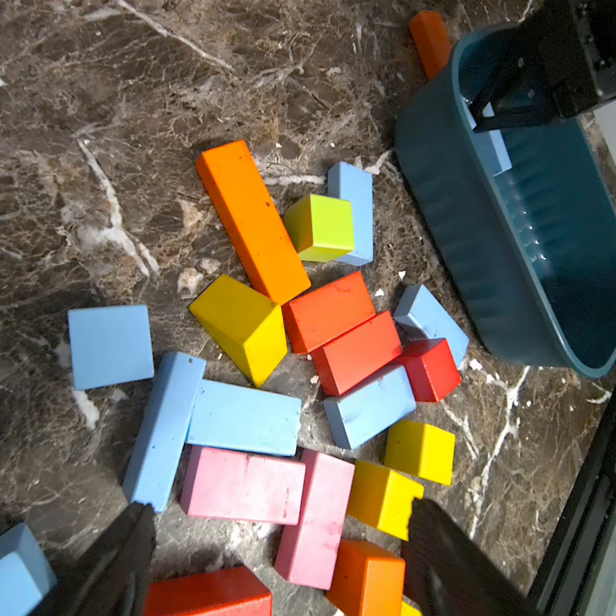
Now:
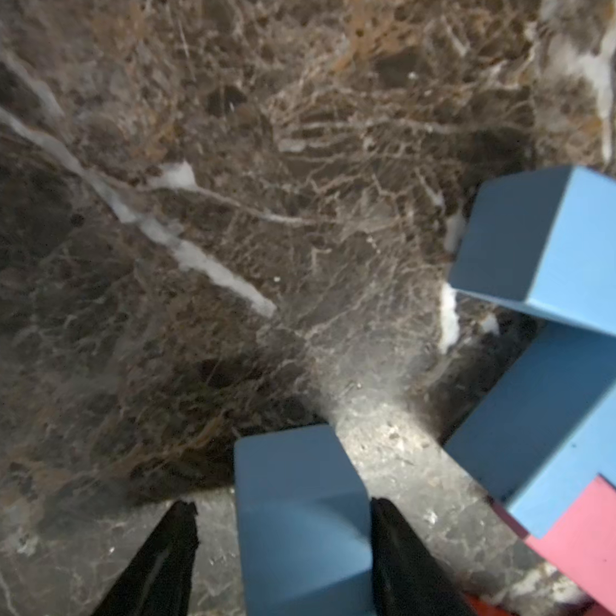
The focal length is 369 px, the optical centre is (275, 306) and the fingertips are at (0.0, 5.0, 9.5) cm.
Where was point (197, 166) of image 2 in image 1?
out of view
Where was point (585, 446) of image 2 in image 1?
[162, 443]
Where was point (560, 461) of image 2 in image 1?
[150, 460]
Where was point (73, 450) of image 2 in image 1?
out of view
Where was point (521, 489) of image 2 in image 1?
[136, 487]
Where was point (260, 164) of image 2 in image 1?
out of view
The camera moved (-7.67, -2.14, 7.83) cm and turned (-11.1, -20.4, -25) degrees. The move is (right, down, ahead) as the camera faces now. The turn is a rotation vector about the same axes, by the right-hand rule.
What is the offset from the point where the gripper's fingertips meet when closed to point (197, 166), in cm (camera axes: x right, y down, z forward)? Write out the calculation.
Match in image 1: out of view, so can't triangulate
Depth by eye ~ 9.4 cm
Right of the camera ~ -2.0 cm
Down from the camera ~ -3.4 cm
From the fingertips = (right, down, depth) - fingertips = (-2.0, -3.4, 9.4) - (0.0, 5.0, 9.5) = (-2.0, -8.4, -0.1) cm
Between the fingers? no
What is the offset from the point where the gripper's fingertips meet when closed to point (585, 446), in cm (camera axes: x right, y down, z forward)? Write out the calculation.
Match in image 1: (162, 443)
Lens distortion: small
Corrected for the turn = (162, 443) rotated by (11.1, 20.4, 25) degrees = (267, 335)
Shift in x = 267 - 585 = -318 px
Pixels from centre = 267 - 275 = -8 px
Depth = (focal length * move right - pixels from centre * move ahead) / shift = (369 * (-7.67) - (-8) * 7.83) / (-318) = (-2830.23 - (-62.64)) / (-318) = -2767.59 / (-318) = 8.7 cm
Right of the camera ~ 7.3 cm
Down from the camera ~ 3.1 cm
From the fingertips = (right, down, depth) - fingertips = (7.3, 3.1, 8.7) - (0.0, 5.0, 9.5) = (7.3, -1.9, -0.8) cm
Between the fingers? no
